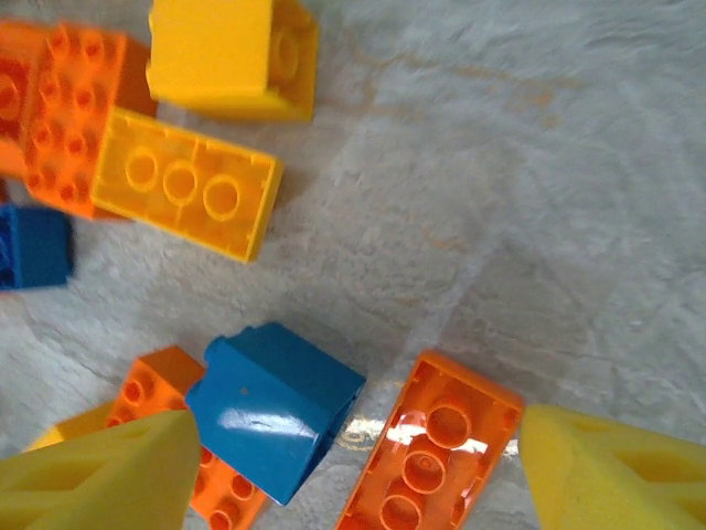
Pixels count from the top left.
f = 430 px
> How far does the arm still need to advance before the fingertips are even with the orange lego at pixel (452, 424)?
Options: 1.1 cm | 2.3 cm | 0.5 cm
2.3 cm
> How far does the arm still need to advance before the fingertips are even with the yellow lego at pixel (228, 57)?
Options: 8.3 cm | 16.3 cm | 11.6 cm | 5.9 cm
5.9 cm
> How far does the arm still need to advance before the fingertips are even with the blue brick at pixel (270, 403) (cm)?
2.0 cm
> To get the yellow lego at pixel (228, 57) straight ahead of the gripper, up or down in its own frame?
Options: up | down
up
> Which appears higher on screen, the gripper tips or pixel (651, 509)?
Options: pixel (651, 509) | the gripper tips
the gripper tips
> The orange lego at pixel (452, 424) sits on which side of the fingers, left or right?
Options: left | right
right
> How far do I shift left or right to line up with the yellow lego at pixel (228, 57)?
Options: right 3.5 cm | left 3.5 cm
left 3.5 cm
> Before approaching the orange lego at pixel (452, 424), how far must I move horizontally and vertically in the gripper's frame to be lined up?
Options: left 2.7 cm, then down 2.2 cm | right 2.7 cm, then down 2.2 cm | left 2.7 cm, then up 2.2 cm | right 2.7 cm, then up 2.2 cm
right 2.7 cm, then down 2.2 cm
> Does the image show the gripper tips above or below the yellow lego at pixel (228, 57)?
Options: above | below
below
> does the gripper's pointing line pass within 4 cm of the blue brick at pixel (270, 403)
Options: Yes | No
Yes
